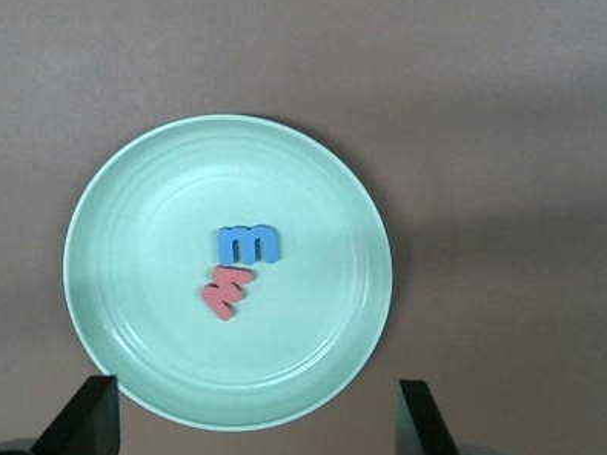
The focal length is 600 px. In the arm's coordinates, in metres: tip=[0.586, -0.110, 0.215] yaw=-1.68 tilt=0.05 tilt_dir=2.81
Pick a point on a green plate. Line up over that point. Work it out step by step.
Green plate: at (129, 357)
Where the gripper would land: (283, 244)
Error right in the image: about -0.102 m
Error up in the image: about -0.074 m
Image right, in the arm's axes = (cos(yaw), sin(yaw)) = (cos(-1.68), sin(-1.68)) = (-0.109, -0.994)
Image up, in the arm's axes = (-sin(yaw), cos(yaw)) = (0.994, -0.109)
Move = error right * image right + error up * image up = -0.102 * (-0.109, -0.994) + (-0.074) * (0.994, -0.109) = (-0.062, 0.109) m
New position = tip + move = (0.586, -0.110) + (-0.062, 0.109) = (0.524, -0.001) m
Distance to move = sqrt((-0.062)^2 + 0.109^2) = 0.125 m
Lined up before the move (within 0.02 m)? 0.125 >= 0.02, so no
